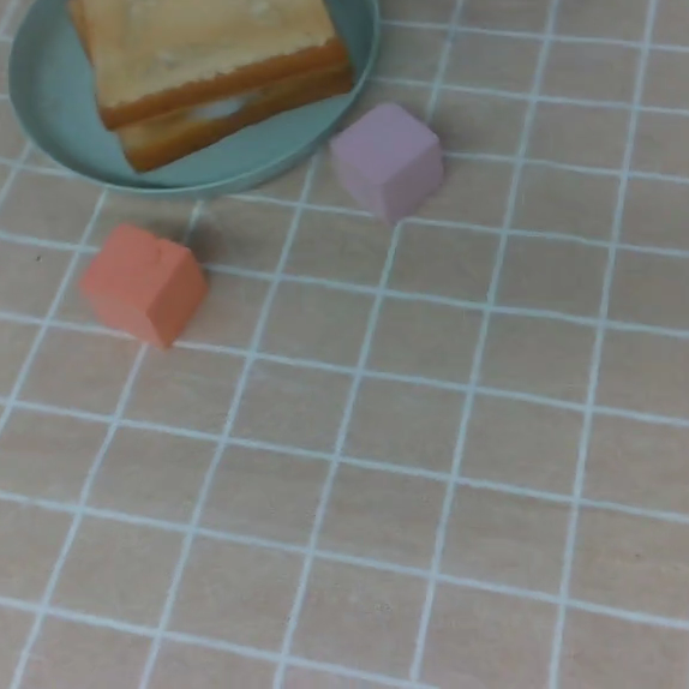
Which direction would be a mistaken instruction for sliding from the orange-red cube near (143, 279) over to the pink cube near (388, 159) in this image, left or right?
[a] left [b] right

[a] left

If the length of the orange-red cube near (143, 279) is found by multiplying the length of the sandwich near (202, 24) by some factor, would a factor bigger than 1 be wrong?
[a] no [b] yes

[b] yes

If someone assumed the sandwich near (202, 24) was exactly as large as the pink cube near (388, 159), would they overestimate or underestimate the size of the sandwich near (202, 24)?
[a] overestimate [b] underestimate

[b] underestimate

Listing the pink cube near (388, 159) and the orange-red cube near (143, 279) by position from left to right, someone accidentally reversed the order. Which ended up last, the pink cube near (388, 159) or the orange-red cube near (143, 279)?
[a] the orange-red cube [b] the pink cube

[a] the orange-red cube

Which of the pink cube near (388, 159) or the orange-red cube near (143, 279) survives longer if the picture is cropped upward from its bottom?
[a] the pink cube [b] the orange-red cube

[a] the pink cube

